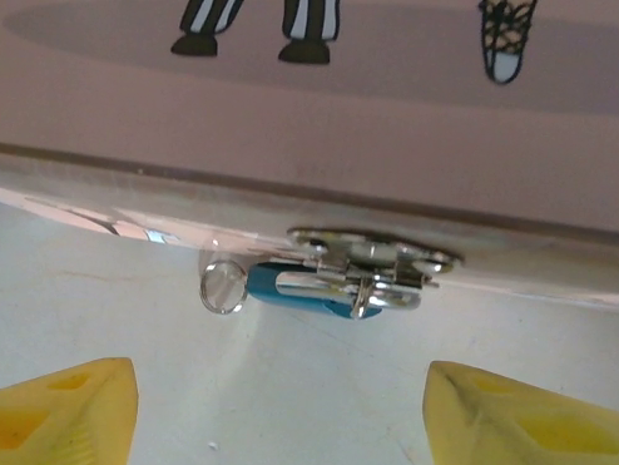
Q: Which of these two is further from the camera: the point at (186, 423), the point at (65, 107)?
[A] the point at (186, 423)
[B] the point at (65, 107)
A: A
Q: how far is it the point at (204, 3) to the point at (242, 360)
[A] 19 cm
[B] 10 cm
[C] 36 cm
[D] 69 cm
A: B
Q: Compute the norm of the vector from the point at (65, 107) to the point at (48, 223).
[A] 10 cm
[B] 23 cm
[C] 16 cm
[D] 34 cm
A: A
